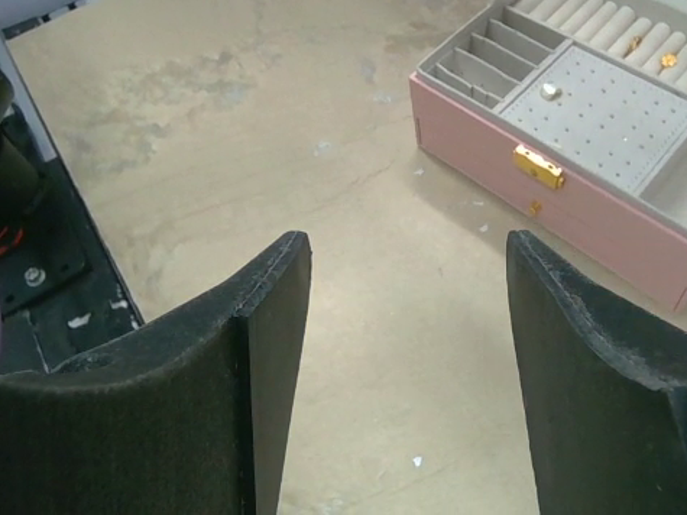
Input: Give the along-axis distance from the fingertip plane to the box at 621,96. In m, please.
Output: 0.225
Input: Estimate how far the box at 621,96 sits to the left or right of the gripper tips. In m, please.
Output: right 0.141
